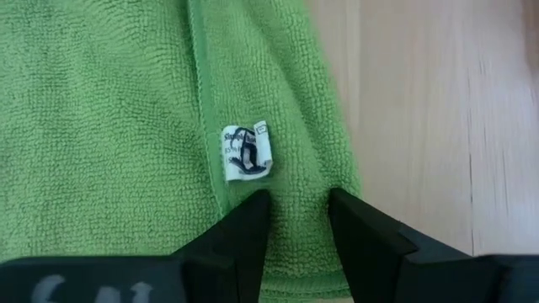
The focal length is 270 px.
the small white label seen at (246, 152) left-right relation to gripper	left
